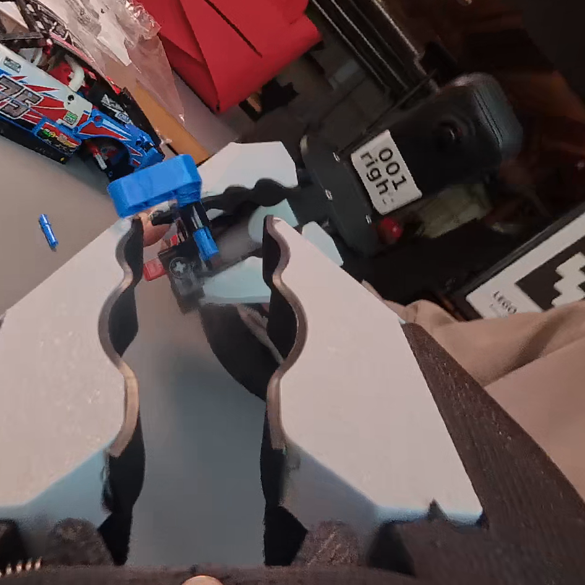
From where the picture was taken, the point at (57,421) is about 7.0 centimetres away.
The nearer to the camera, of the loose blue pin near (47,230) and the point at (567,18), is the loose blue pin near (47,230).
The Euclidean distance from the point at (57,421) to the loose blue pin near (47,230) measures 24.7 centimetres.
The point at (460,110) appears at a camera distance of 24.8 centimetres.
Looking through the camera, the point at (390,295) is about 130.8 centimetres away.
The Euclidean distance from the point at (390,295) to the point at (412,528) measures 125.9 centimetres.
Measured point to point, the point at (201,573) and the point at (460,110) are 24.2 centimetres apart.
